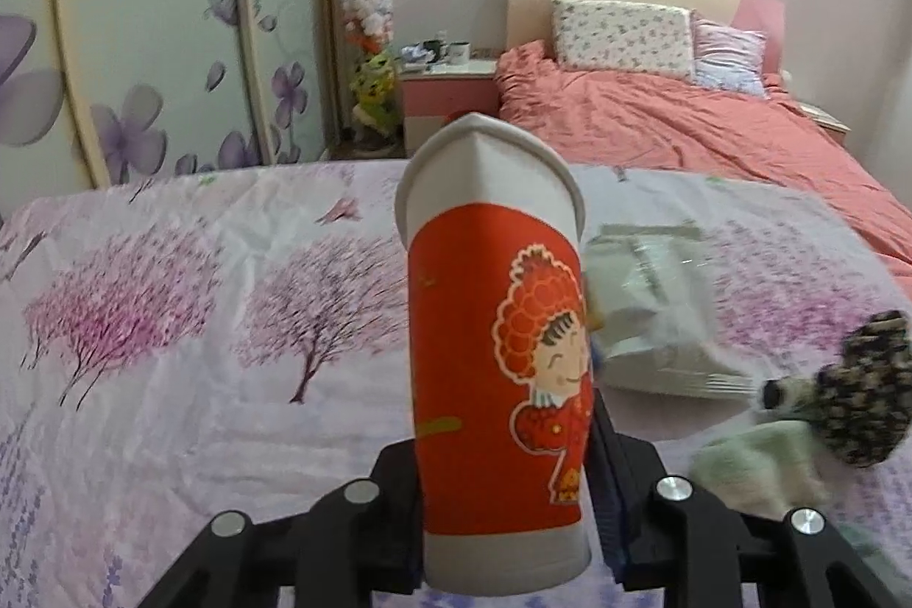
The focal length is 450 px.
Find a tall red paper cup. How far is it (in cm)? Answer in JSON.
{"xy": [497, 348], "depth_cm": 7.0}
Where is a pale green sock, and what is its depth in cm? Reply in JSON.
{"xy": [758, 466], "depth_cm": 17.4}
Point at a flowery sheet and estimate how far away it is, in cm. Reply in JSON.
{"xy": [154, 348], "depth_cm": 22.5}
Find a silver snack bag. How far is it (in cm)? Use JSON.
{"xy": [651, 319], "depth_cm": 22.2}
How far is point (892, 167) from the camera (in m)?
2.196
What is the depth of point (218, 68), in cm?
102.3
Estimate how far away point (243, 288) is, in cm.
27.4
